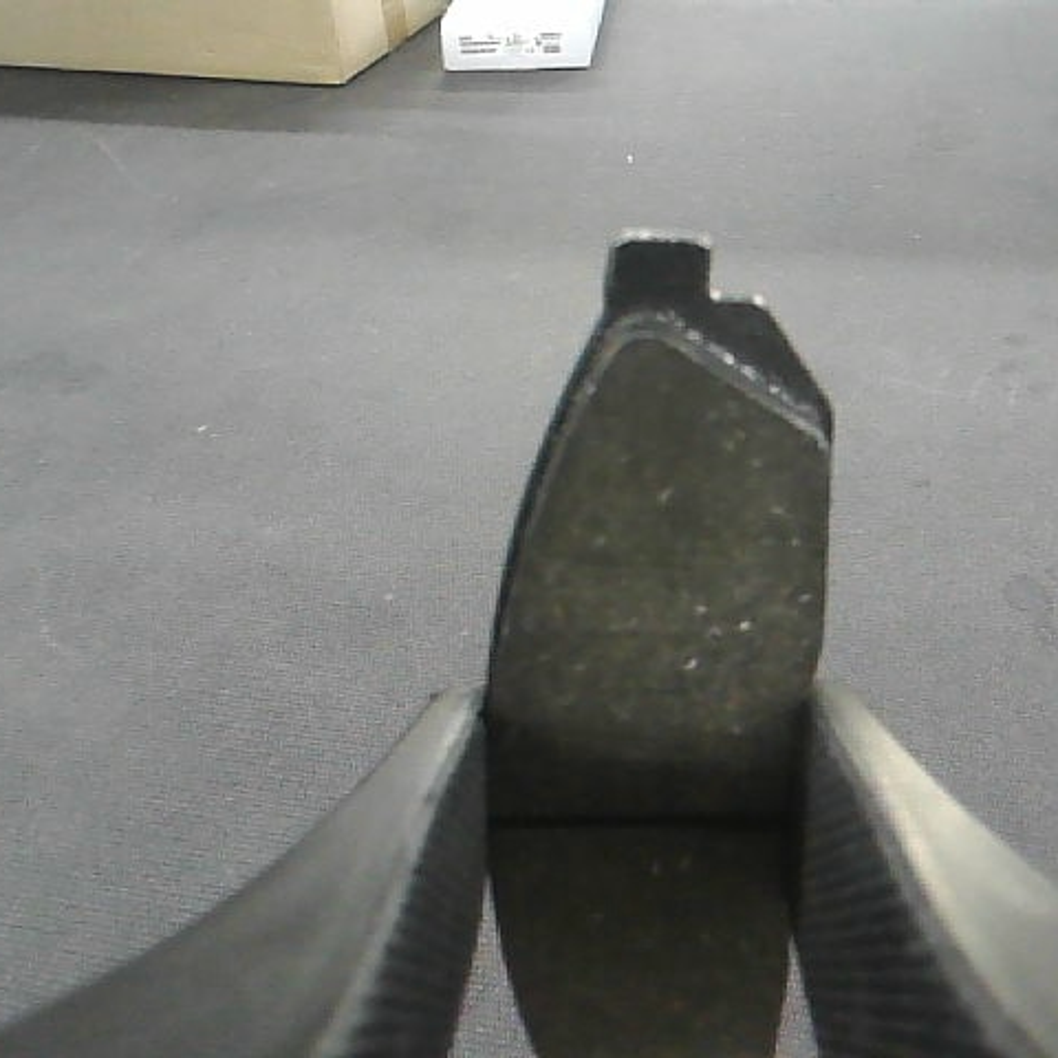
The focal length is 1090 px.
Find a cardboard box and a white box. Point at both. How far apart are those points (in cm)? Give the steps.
Cardboard box: at (314, 42), depth ≈ 99.5 cm
White box: at (490, 34), depth ≈ 101.9 cm
Offset in the image plane ≈ 15.7 cm
Depth offset = 101.9 − 99.5 = 2.4 cm
Straight-line distance = √(offset in the image plane² + depth offset²) = √(15.7² + 2.4²) = 15.9 cm
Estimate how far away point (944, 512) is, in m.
0.506
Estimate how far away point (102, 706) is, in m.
0.433
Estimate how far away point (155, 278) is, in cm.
72.1
